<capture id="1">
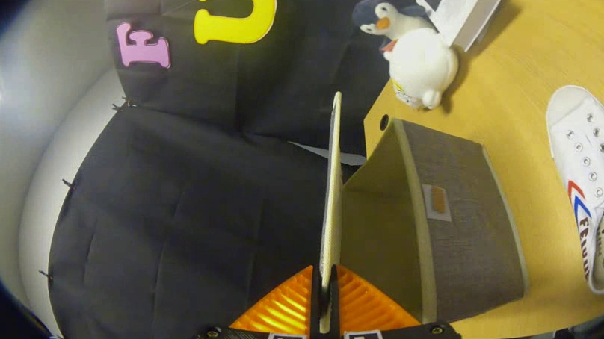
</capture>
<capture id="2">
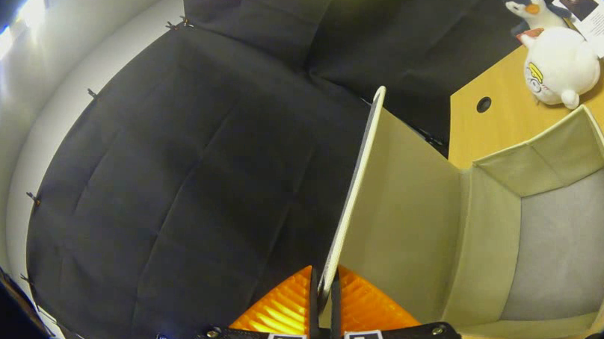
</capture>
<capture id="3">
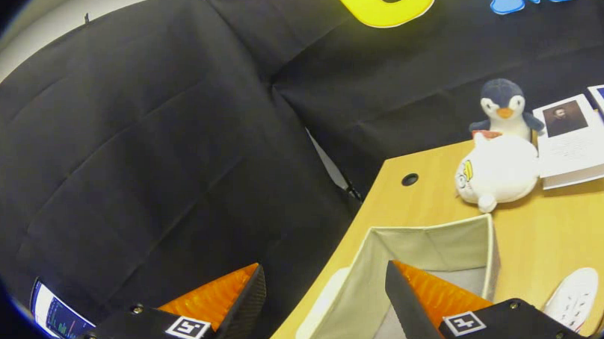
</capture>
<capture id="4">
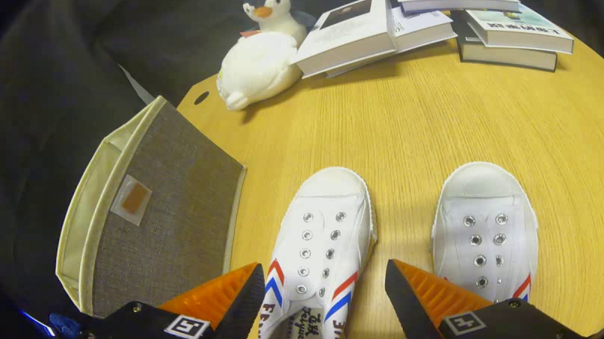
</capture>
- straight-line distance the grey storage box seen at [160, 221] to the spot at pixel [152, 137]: 10 cm
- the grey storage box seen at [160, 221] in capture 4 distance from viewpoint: 20 cm
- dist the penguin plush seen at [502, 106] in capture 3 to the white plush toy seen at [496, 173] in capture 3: 17 cm
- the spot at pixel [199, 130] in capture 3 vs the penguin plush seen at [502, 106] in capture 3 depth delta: 48 cm
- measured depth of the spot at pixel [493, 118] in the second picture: 49 cm
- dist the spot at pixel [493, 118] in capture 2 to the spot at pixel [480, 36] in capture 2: 34 cm
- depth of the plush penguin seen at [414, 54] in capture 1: 38 cm
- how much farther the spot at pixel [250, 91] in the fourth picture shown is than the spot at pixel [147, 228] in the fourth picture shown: 22 cm
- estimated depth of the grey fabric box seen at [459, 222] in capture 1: 20 cm
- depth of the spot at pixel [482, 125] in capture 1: 32 cm
